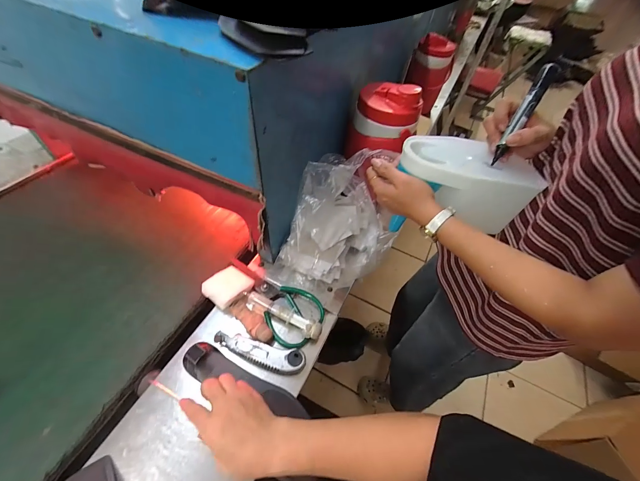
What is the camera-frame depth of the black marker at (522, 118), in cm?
36.7
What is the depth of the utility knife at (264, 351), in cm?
42.5
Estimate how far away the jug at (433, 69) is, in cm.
93.2
